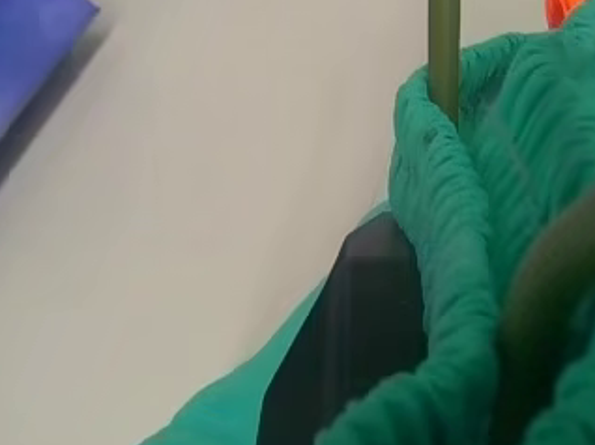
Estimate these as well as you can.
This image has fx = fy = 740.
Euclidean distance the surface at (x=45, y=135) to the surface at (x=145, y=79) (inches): 2.4
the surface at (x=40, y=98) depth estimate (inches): 17.1
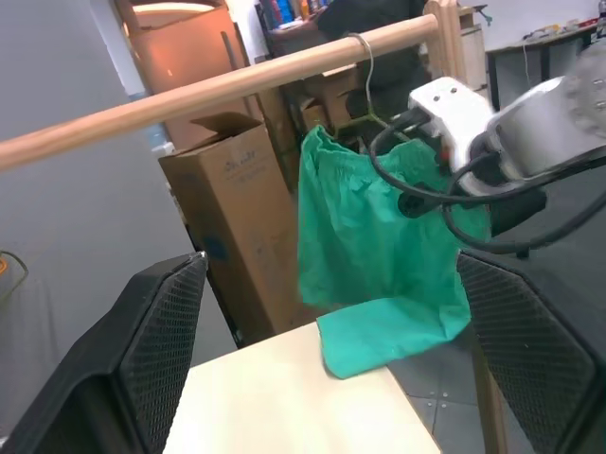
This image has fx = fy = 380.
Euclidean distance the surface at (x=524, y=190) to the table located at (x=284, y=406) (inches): 11.1
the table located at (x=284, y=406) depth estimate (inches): 14.2
